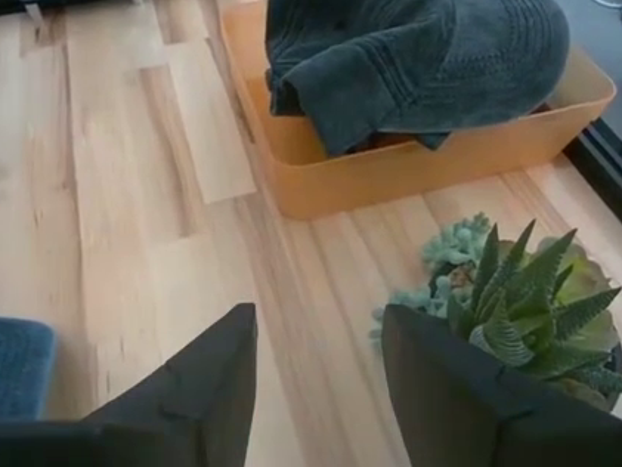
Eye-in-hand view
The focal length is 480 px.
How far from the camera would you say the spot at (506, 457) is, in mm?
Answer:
The camera is 62 millimetres from the spot at (506, 457).
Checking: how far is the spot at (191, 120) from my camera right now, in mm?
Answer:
That's 409 millimetres.
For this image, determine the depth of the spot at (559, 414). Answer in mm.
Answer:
About 63 millimetres from the camera.
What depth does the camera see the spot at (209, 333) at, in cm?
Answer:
8.5 centimetres, roughly.
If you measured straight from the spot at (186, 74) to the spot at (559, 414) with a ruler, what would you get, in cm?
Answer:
My estimate is 44.3 centimetres.
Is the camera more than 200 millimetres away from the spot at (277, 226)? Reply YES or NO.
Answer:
YES
